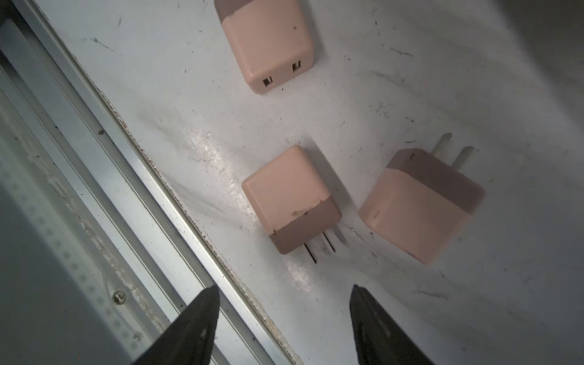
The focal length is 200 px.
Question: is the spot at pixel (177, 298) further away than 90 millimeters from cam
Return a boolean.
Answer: true

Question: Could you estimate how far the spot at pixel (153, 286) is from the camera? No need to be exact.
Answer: About 15 centimeters from the camera.

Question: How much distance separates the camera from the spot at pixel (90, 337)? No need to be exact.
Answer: Somewhere near 16 centimeters.

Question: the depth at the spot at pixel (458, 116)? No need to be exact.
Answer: Estimated at 12 centimeters.

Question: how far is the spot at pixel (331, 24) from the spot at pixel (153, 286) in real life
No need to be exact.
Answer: roughly 21 centimeters

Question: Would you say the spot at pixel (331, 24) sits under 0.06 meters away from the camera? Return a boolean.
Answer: false

